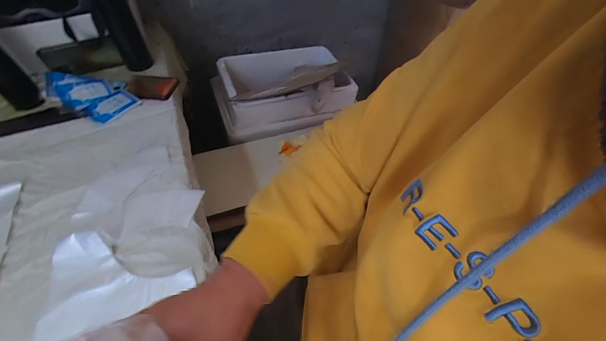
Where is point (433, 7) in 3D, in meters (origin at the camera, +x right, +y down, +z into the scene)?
(0.513, -0.640, 1.076)

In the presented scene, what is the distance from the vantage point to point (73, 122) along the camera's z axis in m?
0.528

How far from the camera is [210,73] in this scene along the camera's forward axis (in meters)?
1.014

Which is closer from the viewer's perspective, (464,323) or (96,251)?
(464,323)

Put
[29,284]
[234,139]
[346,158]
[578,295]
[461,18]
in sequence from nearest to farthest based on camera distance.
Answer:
[578,295] < [461,18] < [346,158] < [29,284] < [234,139]

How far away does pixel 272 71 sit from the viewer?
1003 mm

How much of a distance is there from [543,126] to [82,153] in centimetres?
62.3

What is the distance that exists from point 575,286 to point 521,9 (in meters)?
0.158

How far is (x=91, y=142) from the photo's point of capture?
0.504 m

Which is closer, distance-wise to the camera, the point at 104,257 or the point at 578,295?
the point at 578,295

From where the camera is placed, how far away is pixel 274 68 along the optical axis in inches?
39.50

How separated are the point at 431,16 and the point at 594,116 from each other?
119.4 centimetres

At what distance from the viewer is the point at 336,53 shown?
3.851 ft

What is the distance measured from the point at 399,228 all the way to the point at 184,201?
1.143 feet

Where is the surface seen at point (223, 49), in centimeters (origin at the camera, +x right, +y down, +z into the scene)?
(-28.1, -42.9, 97.2)

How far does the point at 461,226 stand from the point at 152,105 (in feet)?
2.007

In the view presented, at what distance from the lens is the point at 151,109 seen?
0.575m

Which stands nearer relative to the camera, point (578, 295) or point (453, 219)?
point (578, 295)

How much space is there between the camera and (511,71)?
0.554 ft

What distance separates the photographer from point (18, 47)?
0.564m

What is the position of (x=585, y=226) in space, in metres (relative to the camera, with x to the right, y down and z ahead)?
(0.132, 0.026, 0.128)

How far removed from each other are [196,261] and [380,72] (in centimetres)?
118.8

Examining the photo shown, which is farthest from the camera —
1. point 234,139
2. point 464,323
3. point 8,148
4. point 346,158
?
point 234,139
